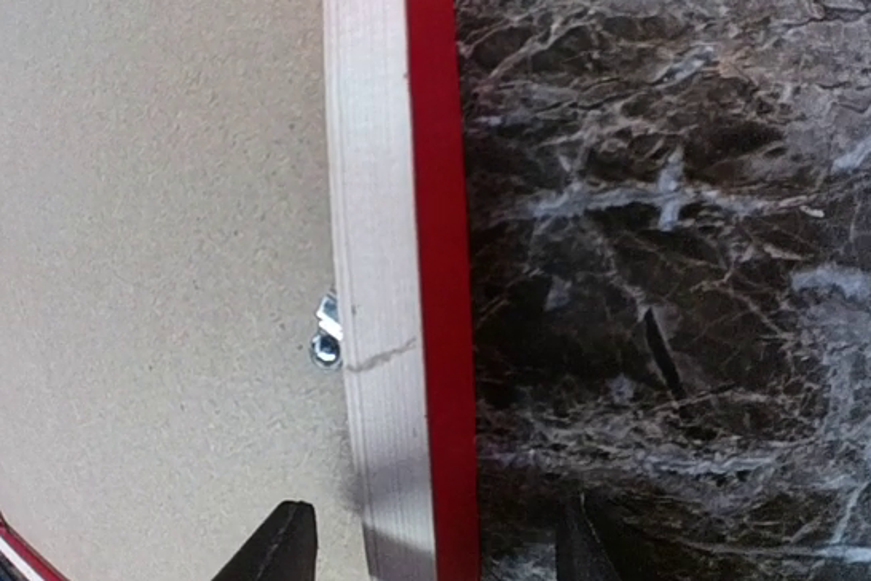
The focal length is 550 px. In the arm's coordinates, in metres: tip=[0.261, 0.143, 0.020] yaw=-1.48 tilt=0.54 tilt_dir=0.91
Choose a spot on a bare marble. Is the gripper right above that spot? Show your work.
Bare marble: at (710, 61)
Where the gripper would land: (437, 527)
Offset right in the image ≈ 0.045 m
Offset up in the image ≈ 0.083 m
Image right, in the arm's axes = (cos(yaw), sin(yaw)) = (cos(-1.48), sin(-1.48)) = (0.091, -0.996)
Image up, in the arm's axes = (-sin(yaw), cos(yaw)) = (0.996, 0.091)
Move = offset right · image right + offset up · image up = 0.045 · (0.091, -0.996) + 0.083 · (0.996, 0.091) = (0.087, -0.037) m
Target = tip + move = (0.261, 0.143) + (0.087, -0.037) = (0.348, 0.106) m
Distance to move = √(0.087² + (-0.037)²) = 0.095 m
Lined up (within 0.02 m)? 0.095 ≥ 0.02, so no
